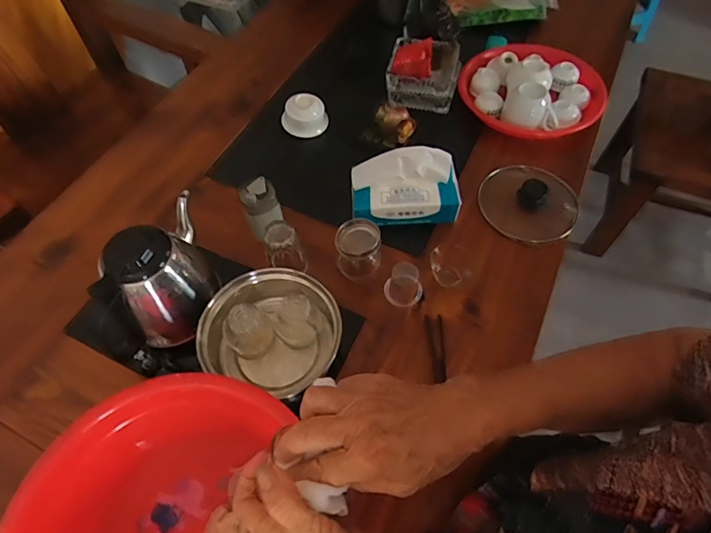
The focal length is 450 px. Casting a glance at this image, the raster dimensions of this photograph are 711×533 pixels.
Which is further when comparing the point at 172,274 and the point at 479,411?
the point at 172,274

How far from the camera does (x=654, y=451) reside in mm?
277

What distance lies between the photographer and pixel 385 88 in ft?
2.670

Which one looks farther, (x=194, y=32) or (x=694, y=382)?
(x=194, y=32)

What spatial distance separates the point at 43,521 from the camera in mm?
444

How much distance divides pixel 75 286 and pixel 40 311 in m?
0.057

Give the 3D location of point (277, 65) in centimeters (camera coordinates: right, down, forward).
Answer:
(-15.0, -38.8, 87.2)

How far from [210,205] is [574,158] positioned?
2.062 feet

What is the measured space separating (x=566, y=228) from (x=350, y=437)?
1.767ft

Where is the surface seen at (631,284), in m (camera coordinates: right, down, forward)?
(0.845, 0.056, 1.393)

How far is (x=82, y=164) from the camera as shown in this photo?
1.390 m

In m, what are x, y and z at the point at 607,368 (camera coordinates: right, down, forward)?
(0.179, 0.072, 0.322)

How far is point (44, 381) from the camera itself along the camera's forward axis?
57.9 cm

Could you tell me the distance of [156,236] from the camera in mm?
523

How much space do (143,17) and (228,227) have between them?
0.982m

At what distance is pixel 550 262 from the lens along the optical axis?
671mm

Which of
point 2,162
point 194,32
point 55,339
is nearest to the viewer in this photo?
point 55,339

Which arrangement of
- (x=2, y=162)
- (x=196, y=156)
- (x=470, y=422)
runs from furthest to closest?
1. (x=2, y=162)
2. (x=196, y=156)
3. (x=470, y=422)

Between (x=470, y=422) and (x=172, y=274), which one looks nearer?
(x=470, y=422)

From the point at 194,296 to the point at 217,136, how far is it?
35.8 centimetres

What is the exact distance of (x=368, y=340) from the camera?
602 mm

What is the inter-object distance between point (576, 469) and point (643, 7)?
8.085 feet

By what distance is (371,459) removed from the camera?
0.290 m
